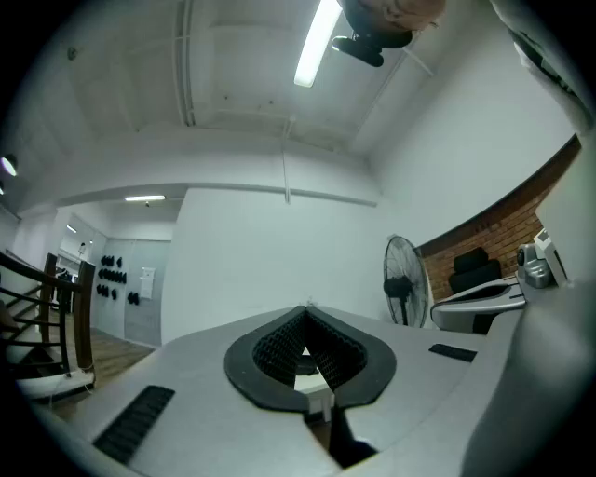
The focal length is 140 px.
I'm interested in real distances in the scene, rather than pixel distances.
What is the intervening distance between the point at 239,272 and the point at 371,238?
1.350 metres

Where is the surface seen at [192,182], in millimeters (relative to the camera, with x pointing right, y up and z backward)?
(-1006, 529, -1071)

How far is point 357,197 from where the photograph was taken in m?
1.595

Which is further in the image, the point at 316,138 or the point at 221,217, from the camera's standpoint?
the point at 316,138

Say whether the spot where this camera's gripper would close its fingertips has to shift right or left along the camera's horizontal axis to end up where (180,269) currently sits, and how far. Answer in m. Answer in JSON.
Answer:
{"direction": "left", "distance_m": 0.880}

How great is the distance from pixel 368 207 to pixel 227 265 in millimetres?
1691

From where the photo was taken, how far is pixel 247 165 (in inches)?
52.47

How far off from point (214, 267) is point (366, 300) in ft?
4.198

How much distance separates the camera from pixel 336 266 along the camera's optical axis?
1196 millimetres

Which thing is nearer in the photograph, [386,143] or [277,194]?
[277,194]

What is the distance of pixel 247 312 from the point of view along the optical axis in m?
0.860

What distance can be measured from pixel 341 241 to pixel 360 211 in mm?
555

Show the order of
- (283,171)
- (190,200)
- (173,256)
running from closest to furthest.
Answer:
(173,256)
(190,200)
(283,171)

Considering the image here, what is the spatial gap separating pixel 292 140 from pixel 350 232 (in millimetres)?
1494

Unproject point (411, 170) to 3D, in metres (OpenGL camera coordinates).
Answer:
(1.293, 0.791, -1.292)

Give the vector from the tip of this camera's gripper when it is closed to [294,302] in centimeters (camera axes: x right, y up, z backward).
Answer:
(-4.8, -41.5, -86.8)

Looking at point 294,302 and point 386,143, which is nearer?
point 294,302

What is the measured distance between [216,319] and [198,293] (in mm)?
212

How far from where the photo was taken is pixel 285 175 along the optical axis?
4.620 feet

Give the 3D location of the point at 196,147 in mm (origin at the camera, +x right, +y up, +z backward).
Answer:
(-1198, 1060, -1245)

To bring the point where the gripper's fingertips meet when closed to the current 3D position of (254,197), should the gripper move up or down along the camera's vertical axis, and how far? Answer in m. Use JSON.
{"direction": "up", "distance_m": 0.447}

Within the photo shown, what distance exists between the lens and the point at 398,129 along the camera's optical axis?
135.5 centimetres

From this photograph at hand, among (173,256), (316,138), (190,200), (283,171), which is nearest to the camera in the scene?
(173,256)

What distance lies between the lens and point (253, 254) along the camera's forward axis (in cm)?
104.1

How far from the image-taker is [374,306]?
1.133m

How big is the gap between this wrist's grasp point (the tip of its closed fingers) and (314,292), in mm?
1012

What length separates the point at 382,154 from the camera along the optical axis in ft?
5.539
